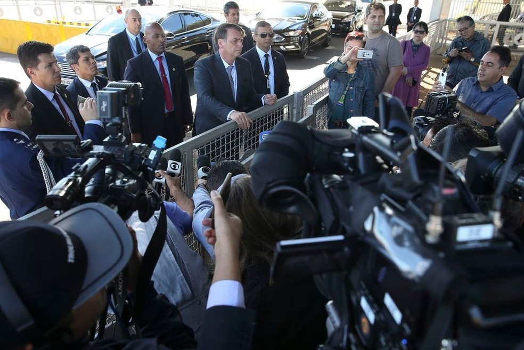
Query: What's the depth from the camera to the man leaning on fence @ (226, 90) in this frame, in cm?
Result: around 489.4 cm
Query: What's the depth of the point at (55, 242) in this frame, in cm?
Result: around 217.2 cm
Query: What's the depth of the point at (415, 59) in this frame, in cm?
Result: around 701.6 cm
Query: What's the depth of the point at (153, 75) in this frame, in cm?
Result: around 532.3 cm
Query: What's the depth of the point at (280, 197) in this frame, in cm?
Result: around 231.6 cm
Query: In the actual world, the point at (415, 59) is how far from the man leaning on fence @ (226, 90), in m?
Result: around 3.100 m
